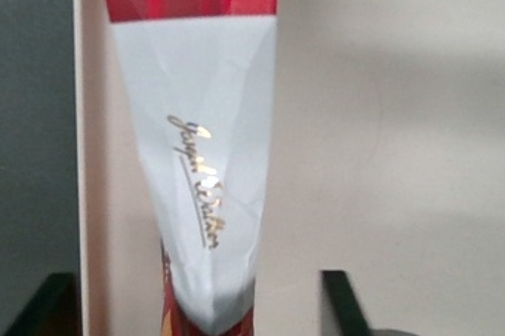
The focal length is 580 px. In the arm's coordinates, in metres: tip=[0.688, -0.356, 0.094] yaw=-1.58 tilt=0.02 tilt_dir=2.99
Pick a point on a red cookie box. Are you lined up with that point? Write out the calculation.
Red cookie box: at (199, 172)
Spot straight below the gripper: (192, 289)
Gap right in the image ~ 0.005 m
Gap up in the image ~ 0.041 m
Image right, in the arm's axes = (cos(yaw), sin(yaw)) = (cos(-1.58), sin(-1.58)) = (-0.009, -1.000)
Image up, in the arm's axes = (-sin(yaw), cos(yaw)) = (1.000, -0.009)
Move = gap right * image right + gap up * image up = 0.005 * (-0.009, -1.000) + 0.041 * (1.000, -0.009) = (0.041, -0.005) m
Goal = tip + move = (0.688, -0.356) + (0.041, -0.005) = (0.729, -0.361) m
Distance to move = sqrt(0.041**2 + (-0.005)**2) = 0.041 m
Lined up (within 0.02 m)? 0.041 >= 0.02, so no
